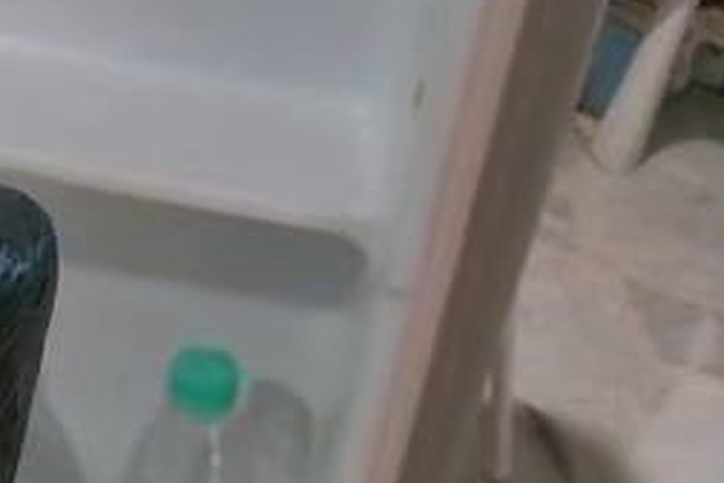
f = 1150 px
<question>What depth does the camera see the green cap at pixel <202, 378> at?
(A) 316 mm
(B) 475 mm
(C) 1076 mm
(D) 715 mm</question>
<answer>B</answer>
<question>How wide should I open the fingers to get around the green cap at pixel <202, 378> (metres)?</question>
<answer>0.031 m</answer>
